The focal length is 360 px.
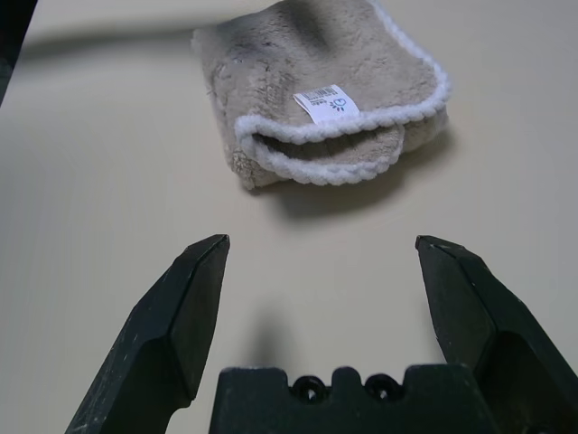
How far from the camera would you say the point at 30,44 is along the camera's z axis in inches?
13.99

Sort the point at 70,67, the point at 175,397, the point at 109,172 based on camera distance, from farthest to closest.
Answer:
the point at 70,67 → the point at 109,172 → the point at 175,397

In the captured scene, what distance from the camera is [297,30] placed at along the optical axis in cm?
23.5

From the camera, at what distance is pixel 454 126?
0.793ft

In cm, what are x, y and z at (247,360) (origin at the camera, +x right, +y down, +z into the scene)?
(-1.5, 6.1, 14.7)

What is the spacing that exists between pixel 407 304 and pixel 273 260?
0.067 metres

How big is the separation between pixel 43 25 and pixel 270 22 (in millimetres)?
304

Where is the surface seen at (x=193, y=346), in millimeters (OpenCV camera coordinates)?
(-23, 33, 89)

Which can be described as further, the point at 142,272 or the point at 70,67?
the point at 70,67

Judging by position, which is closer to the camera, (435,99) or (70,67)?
(435,99)

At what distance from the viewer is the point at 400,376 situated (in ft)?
0.462

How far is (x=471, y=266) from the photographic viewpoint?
93 mm

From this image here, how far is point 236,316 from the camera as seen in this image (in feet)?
0.525

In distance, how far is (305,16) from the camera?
0.239m

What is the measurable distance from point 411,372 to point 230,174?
6.91 inches

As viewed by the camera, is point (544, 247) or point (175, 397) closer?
point (175, 397)

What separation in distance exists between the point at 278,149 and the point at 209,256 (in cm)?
9.2

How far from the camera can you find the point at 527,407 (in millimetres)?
68

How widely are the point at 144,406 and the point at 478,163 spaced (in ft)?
0.724

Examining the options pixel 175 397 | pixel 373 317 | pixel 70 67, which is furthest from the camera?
pixel 70 67

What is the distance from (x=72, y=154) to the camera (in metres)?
0.240

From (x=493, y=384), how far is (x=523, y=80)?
28.4cm

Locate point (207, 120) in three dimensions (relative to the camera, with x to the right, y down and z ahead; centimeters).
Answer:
(-5.6, -6.9, 25.9)
